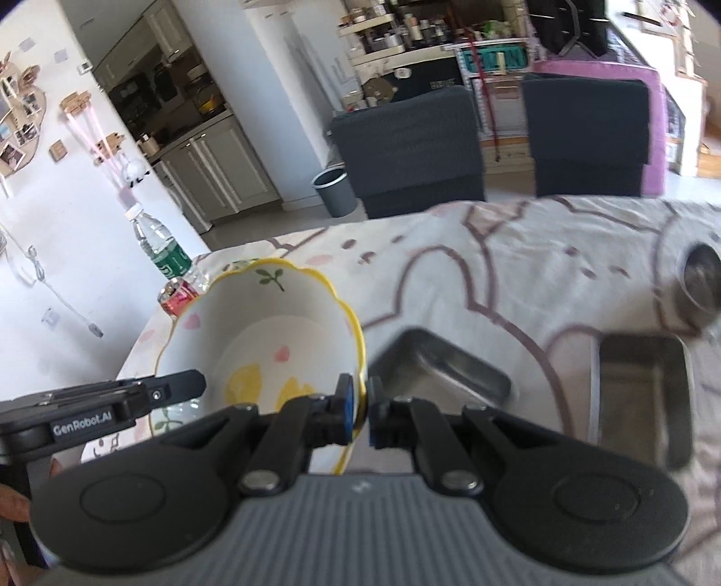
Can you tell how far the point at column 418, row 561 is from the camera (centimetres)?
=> 3.8 cm.
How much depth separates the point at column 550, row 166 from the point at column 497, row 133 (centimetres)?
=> 84.4 cm.
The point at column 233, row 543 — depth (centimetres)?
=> 3.9 cm.
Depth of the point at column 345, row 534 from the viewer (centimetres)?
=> 4.4 cm.
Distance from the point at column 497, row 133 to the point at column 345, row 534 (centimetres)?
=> 206.8 cm.
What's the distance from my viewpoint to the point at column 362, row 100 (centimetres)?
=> 193.9 cm.
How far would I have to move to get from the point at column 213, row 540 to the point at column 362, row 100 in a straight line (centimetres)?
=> 236.3 cm.
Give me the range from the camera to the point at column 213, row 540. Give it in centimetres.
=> 3.9 cm.
